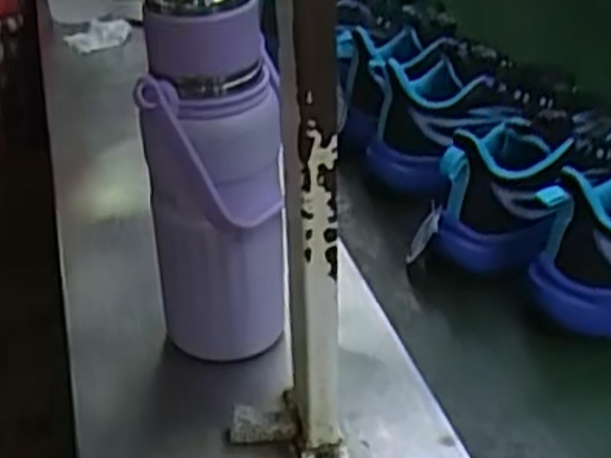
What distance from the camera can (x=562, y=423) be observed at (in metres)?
0.63

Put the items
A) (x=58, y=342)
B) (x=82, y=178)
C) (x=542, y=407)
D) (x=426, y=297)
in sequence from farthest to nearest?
(x=58, y=342) → (x=82, y=178) → (x=426, y=297) → (x=542, y=407)

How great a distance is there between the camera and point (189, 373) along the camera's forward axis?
2.153 feet

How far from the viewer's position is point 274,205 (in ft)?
1.93

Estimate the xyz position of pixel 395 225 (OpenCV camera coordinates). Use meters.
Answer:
(0.080, -0.003, 0.850)

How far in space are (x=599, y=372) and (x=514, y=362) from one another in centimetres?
5.8

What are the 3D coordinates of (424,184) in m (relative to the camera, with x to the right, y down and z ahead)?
(0.107, -0.039, 0.861)

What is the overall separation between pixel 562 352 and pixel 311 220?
0.988ft

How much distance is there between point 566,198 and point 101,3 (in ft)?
2.67

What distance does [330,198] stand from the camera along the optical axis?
1.604ft

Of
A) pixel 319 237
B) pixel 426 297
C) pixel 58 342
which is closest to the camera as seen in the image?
pixel 319 237

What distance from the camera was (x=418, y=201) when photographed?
0.86m

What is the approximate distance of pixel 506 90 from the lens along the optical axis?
88.7 centimetres

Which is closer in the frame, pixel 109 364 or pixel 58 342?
pixel 109 364

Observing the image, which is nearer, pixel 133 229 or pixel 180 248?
pixel 180 248

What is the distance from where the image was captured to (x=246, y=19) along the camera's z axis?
0.56m

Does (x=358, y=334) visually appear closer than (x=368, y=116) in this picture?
Yes

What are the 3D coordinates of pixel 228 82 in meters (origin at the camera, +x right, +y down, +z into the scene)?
(-0.047, -0.088, 0.562)

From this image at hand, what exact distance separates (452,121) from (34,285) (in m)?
0.51

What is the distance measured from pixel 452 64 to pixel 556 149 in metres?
0.22

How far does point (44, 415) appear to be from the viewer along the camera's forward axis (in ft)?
3.81

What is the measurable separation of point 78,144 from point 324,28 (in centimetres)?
55.6

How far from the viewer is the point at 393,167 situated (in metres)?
0.89
